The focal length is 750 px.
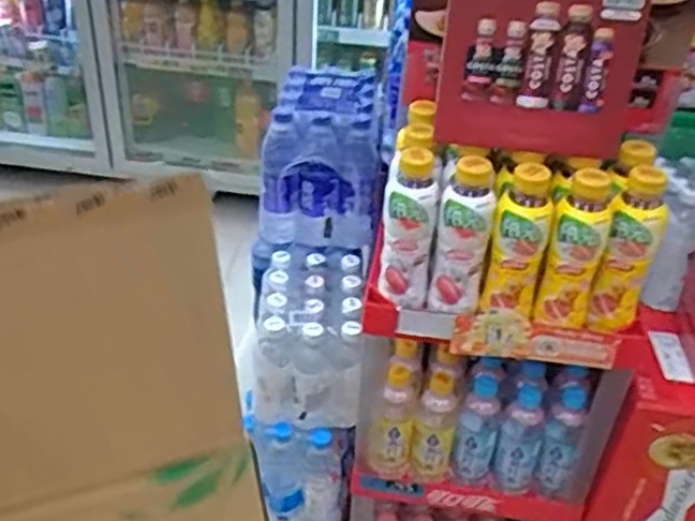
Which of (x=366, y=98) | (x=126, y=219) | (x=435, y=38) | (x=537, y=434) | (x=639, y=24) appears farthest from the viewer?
(x=366, y=98)

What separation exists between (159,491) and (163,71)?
2.046 metres

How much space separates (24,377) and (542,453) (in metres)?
0.773

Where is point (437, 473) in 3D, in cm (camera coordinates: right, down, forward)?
(13.3, 31.6, 111.3)

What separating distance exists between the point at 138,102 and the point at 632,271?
2025mm

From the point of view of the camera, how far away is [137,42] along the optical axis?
8.033 ft

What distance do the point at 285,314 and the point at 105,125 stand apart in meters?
1.754

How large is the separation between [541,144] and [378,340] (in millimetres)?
342

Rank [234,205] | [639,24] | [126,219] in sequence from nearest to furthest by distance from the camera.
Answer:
[126,219]
[639,24]
[234,205]

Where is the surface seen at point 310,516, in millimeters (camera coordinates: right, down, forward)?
(-60, 414, 1208)

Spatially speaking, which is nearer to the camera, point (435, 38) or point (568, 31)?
point (568, 31)

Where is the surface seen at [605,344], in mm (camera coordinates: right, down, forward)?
(312, 102, 912)

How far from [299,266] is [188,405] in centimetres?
65.5

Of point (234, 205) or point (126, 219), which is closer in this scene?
point (126, 219)

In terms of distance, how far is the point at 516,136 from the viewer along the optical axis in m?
0.884

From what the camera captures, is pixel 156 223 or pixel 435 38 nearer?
pixel 156 223

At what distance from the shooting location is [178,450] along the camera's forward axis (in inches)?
22.18

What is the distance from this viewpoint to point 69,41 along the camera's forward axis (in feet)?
7.825

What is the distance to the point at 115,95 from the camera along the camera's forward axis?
8.221 feet

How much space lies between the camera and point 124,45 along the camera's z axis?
8.205ft

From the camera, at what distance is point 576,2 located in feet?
2.646

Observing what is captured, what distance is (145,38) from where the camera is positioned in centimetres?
239.3

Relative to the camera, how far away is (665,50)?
0.924 metres
